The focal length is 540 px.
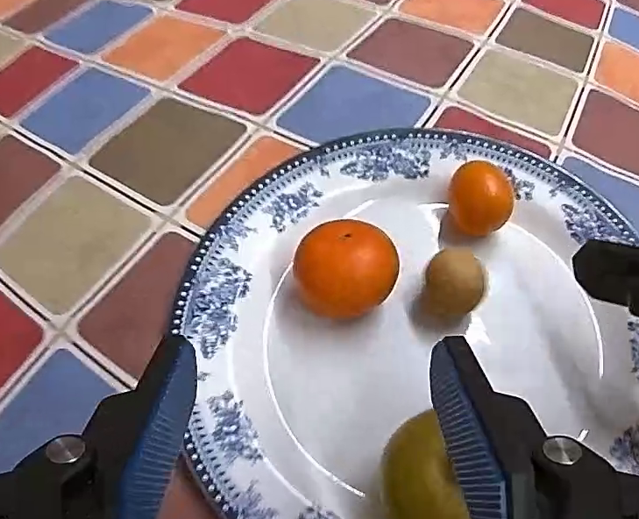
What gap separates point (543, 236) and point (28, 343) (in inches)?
9.52

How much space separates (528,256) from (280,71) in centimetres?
18.6

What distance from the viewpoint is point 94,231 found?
9.85 inches

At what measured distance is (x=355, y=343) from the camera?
0.214 meters

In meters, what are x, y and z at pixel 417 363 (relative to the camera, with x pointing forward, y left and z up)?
(0.209, -0.039, -0.041)

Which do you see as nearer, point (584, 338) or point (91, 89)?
point (584, 338)

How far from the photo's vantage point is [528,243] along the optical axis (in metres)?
0.239

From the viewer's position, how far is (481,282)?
0.684 feet

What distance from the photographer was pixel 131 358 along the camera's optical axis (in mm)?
213

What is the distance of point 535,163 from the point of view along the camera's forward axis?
0.831 ft

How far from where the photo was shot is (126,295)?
0.230m

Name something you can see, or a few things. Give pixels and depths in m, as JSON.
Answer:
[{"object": "smaller orange", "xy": [482, 196], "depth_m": 0.226}, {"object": "yellow-green fruit", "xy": [421, 479], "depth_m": 0.141}]

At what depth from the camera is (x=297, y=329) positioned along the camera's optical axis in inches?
8.51

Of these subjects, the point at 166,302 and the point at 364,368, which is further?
the point at 166,302

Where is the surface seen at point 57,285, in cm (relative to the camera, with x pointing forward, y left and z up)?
(23.2, 12.3, -1.4)

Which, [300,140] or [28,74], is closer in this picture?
[300,140]

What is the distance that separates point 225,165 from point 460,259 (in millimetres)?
132

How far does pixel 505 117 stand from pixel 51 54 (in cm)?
31.7
